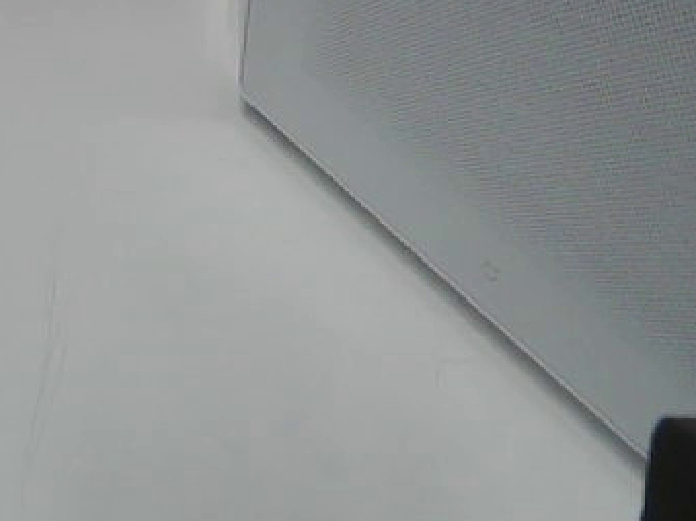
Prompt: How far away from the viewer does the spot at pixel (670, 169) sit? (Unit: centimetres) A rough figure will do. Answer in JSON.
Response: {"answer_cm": 35}

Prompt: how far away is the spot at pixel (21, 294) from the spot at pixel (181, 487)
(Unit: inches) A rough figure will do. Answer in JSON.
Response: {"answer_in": 5}

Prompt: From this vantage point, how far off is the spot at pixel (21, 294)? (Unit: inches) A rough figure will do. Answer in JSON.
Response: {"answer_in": 17}

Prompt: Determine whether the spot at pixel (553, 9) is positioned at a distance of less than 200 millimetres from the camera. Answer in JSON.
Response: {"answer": false}

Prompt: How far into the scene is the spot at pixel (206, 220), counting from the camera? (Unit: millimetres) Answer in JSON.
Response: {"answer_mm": 480}

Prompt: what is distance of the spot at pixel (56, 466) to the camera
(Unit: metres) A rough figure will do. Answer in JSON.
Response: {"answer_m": 0.38}

